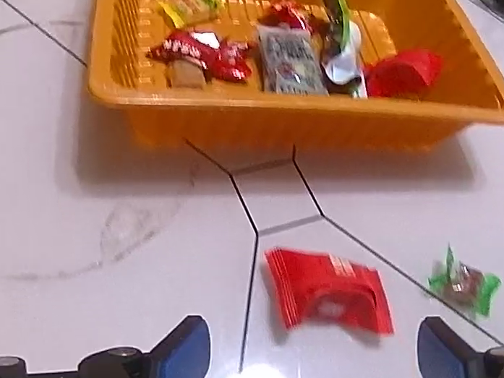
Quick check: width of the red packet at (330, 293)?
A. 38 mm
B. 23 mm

A

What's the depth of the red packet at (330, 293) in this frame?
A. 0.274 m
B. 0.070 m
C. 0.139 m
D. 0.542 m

A

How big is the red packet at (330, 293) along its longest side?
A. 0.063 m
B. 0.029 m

A

